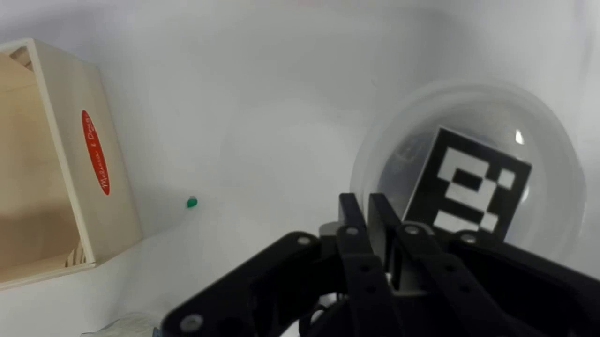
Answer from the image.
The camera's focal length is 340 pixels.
Q1. Estimate the camera's range to pixel column 175, row 274. In millimeters, please. No need to be exact.
A1. 264

Q2. Estimate the camera's range to pixel column 8, row 316. In millimeters, please. No need to be exact.
A2. 264

Q3. Estimate the camera's range to pixel column 457, row 47. In millimeters, please. No need to be exact.
A3. 254

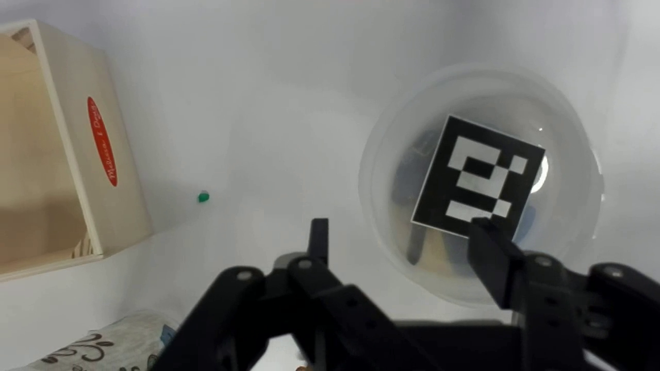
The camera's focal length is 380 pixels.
Q4. Estimate the camera's range to pixel column 37, row 120. In millimeters, please. No need to be exact.
A4. 261

Q5. Estimate the camera's range to pixel column 188, row 242. In millimeters, please. No need to be exact.
A5. 277

Q6. Estimate the camera's range to pixel column 298, row 151. In millimeters, please. No need to be exact.
A6. 271

